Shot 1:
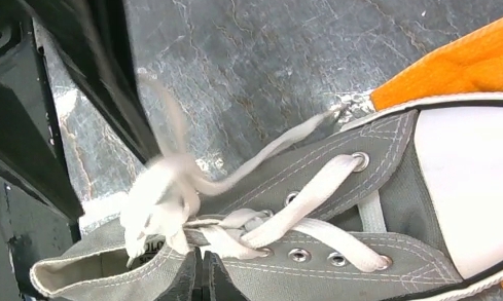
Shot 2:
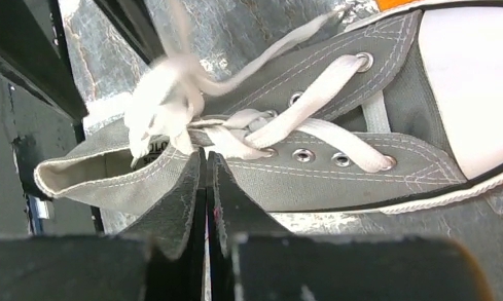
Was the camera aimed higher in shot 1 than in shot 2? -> yes
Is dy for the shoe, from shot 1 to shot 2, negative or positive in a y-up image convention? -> positive
